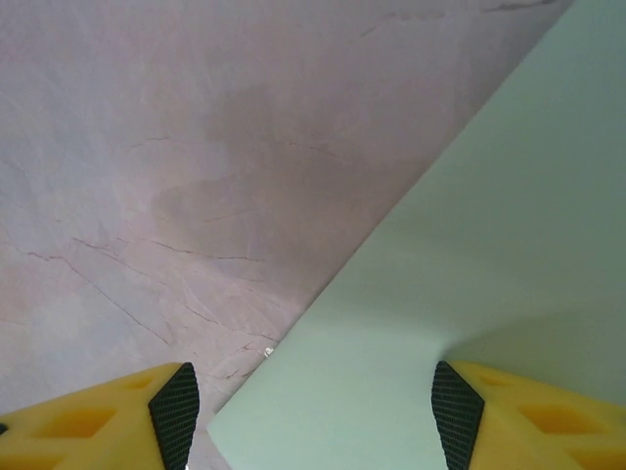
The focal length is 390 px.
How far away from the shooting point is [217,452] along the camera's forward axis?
0.155 meters

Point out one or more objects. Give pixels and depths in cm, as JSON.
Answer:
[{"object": "sheet", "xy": [469, 245], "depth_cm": 7.8}]

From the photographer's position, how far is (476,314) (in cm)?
8.3

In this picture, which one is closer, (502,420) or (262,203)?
(502,420)

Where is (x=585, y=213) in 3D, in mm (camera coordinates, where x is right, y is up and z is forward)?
(49, 4, 67)

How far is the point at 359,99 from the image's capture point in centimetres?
7.8

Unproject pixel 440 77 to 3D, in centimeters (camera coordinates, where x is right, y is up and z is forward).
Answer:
(2.4, 2.9, 7.0)

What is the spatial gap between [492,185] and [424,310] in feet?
0.106

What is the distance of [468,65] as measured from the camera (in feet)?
0.220

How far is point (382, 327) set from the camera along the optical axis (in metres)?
0.095

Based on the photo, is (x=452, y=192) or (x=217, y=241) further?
(x=217, y=241)

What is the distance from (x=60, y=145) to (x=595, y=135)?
0.149 meters

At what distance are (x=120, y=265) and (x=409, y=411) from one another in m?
0.108

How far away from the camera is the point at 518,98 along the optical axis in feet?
0.214

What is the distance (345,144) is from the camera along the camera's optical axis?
0.083 m

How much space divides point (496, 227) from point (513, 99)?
24 mm

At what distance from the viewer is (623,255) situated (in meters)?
0.066

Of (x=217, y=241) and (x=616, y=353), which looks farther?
(x=217, y=241)
